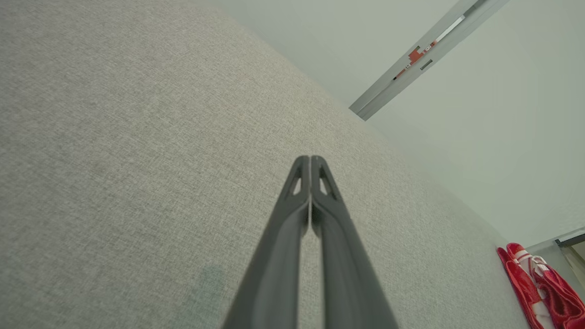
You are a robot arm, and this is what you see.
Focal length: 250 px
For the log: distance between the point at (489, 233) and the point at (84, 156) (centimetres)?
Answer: 71.5 cm.
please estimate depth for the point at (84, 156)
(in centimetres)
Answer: 15.9 cm.
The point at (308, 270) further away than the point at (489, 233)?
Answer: No.
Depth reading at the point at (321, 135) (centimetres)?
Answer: 32.0 cm.
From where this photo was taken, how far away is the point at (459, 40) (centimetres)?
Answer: 57.8 cm.
